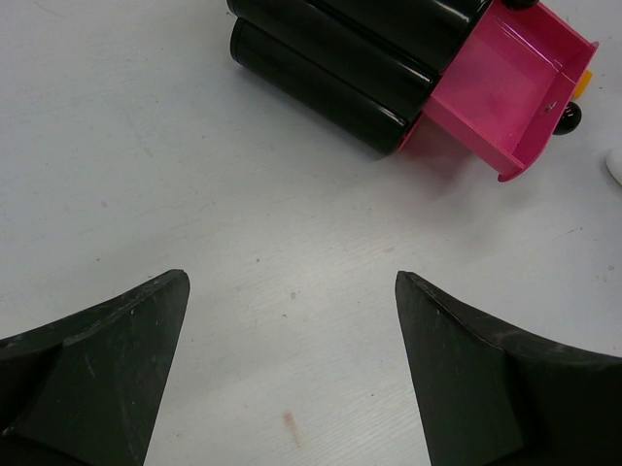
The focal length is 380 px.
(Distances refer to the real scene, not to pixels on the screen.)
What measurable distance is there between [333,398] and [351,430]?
0.094 feet

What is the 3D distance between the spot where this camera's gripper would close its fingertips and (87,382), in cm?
7.9

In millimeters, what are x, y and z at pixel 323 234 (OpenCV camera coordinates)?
(18, -2, 363)

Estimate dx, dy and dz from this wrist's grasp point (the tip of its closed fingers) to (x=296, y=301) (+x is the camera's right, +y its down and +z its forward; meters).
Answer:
(-0.001, 0.041, 0.191)

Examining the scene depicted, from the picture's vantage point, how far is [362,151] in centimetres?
39.6

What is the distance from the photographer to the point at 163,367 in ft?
0.417

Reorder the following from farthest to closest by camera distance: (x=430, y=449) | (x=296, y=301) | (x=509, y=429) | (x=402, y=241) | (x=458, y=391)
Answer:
(x=402, y=241) > (x=296, y=301) > (x=430, y=449) > (x=458, y=391) > (x=509, y=429)

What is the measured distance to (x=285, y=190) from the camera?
0.372 m

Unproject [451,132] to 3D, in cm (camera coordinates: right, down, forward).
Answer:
(12.5, -8.8, 32.1)

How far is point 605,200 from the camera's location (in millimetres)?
415

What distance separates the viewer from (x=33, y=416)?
0.068m

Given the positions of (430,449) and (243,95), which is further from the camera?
(243,95)

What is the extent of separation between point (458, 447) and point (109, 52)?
1.500 ft

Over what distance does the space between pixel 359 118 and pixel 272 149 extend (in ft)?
0.297

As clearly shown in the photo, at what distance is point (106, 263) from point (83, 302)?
0.037 m

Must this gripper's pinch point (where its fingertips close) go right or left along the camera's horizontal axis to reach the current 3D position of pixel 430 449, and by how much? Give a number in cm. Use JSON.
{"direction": "right", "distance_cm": 4.2}

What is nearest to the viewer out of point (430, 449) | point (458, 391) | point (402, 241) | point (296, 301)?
point (458, 391)

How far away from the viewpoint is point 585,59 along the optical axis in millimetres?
347

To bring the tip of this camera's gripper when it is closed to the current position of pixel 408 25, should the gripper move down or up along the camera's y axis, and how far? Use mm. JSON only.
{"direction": "up", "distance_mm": 162}

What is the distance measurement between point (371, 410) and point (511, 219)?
239mm

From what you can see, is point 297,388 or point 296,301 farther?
point 296,301

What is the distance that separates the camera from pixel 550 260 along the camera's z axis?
384 millimetres

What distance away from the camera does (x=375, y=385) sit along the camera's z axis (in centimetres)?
32.6

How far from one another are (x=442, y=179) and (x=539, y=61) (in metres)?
0.146

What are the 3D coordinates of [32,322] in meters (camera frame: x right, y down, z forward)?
(-0.221, 0.070, 0.308)

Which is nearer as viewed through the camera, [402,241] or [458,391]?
[458,391]

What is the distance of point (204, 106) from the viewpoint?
0.390 metres
